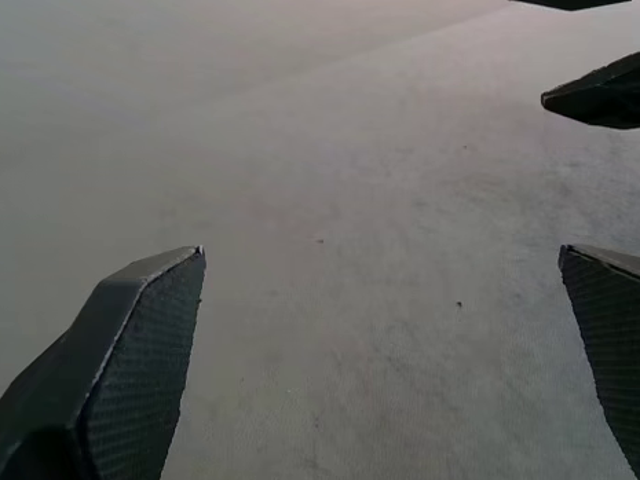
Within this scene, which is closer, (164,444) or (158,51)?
(164,444)

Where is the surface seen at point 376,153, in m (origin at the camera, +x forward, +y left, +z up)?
(0.249, -0.026, 0.040)

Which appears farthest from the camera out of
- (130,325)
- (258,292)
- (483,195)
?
(483,195)

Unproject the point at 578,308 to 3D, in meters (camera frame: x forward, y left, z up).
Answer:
(0.099, -0.047, -0.013)

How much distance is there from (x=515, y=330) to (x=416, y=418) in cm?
5.0

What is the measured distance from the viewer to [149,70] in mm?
287

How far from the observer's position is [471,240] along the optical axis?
21.1 cm

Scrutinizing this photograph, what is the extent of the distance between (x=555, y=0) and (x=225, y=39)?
19.3 centimetres

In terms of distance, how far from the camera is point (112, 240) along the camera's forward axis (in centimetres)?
19.0

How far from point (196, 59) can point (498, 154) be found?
17.4 cm

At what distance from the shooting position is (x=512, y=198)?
0.233 m

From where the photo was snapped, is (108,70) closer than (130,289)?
No

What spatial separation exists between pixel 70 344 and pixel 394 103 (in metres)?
0.247

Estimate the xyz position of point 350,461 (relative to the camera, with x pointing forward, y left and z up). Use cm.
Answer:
(14.1, -0.8, -5.6)

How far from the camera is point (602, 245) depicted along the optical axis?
0.705ft

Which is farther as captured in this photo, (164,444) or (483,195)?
(483,195)

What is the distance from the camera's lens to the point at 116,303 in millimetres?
73

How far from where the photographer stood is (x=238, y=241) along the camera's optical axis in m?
0.197

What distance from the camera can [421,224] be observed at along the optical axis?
8.47 inches

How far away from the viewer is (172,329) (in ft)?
0.286

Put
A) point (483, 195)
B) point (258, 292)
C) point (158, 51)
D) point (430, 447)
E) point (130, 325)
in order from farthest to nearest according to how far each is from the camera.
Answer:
point (158, 51)
point (483, 195)
point (258, 292)
point (430, 447)
point (130, 325)

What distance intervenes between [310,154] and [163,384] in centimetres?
17.3

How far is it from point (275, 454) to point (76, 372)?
0.088 m
